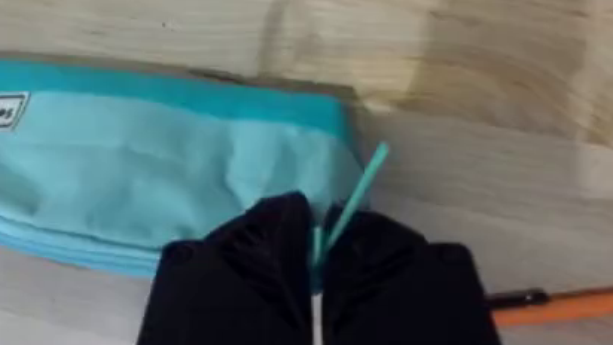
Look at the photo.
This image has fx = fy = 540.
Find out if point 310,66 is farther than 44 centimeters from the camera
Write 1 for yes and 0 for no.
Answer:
0
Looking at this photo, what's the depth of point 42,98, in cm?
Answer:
Approximately 25.7 centimeters
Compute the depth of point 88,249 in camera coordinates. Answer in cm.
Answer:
Approximately 22.0 centimeters
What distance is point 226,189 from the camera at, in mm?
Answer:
Approximately 229 millimeters
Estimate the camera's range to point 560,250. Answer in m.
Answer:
Approximately 0.277 meters
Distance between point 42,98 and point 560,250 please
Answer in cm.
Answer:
Approximately 26.5 centimeters
